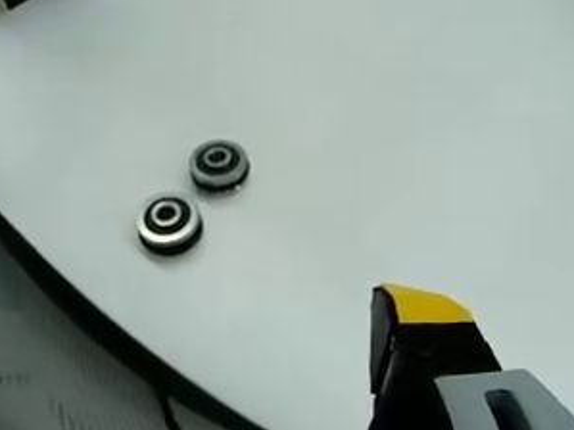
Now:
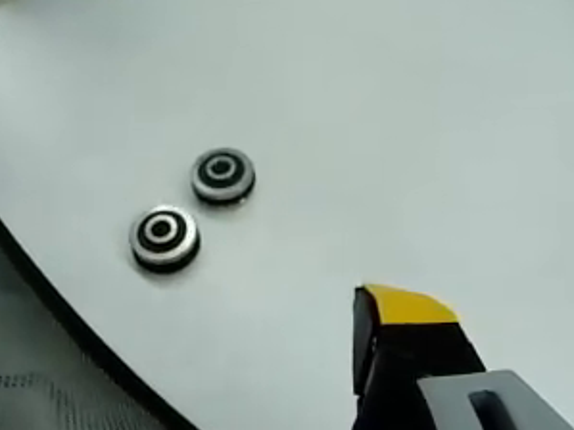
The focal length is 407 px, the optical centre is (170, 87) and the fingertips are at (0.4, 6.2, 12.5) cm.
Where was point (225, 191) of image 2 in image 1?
[222, 177]
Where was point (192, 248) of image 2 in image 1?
[195, 231]
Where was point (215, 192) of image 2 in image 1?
[213, 179]
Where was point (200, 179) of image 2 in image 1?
[198, 168]
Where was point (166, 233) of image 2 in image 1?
[170, 217]
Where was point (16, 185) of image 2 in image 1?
[16, 183]
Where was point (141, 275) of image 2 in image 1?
[147, 257]
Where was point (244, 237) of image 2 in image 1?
[244, 221]
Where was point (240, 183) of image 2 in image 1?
[236, 170]
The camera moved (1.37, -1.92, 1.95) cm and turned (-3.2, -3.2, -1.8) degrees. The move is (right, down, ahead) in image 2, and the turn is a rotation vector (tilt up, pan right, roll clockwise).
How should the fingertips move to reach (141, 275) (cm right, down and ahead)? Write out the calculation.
Match in image 1: (147, 257)
Lens distortion: large, but it has little effect on this depth
With the camera's turn undone = (147, 257) rotated by (3.2, 3.2, 1.8) degrees = (165, 230)
Shift in y = 230 - 275 = -45 px
Pixels from centre = 230 - 87 = 143 px
Depth = (focal length * move down - pixels from centre * move ahead) / shift = (407 * (-1.92) - 143 * 1.95) / (-45) = (-781.44 - 278.85) / (-45) = -1060.29 / (-45) = 23.6 cm
Right of the camera ≈ -1.8 cm
Down from the camera ≈ 11.8 cm
Offset = (right, down, depth) - fingertips = (-1.8, 11.8, 23.6) - (0.4, 6.2, 12.5) = (-2.2, 5.6, 11.1) cm
Would closing now pinch that exact spot? no
